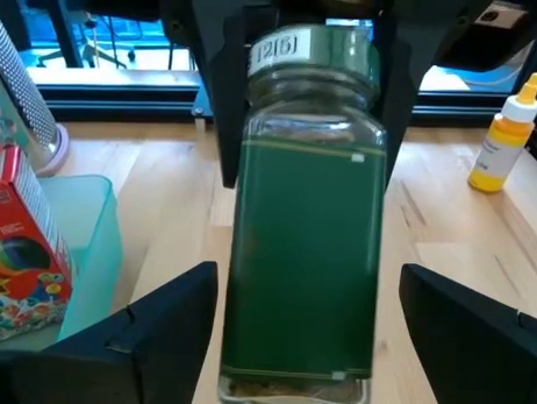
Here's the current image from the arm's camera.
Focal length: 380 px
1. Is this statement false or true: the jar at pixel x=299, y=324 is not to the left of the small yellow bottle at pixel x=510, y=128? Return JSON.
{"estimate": "false"}
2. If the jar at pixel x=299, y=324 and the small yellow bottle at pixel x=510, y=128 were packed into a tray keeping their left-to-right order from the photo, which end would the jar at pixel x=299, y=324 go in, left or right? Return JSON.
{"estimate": "left"}
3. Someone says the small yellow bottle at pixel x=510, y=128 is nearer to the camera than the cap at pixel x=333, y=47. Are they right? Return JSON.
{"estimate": "no"}
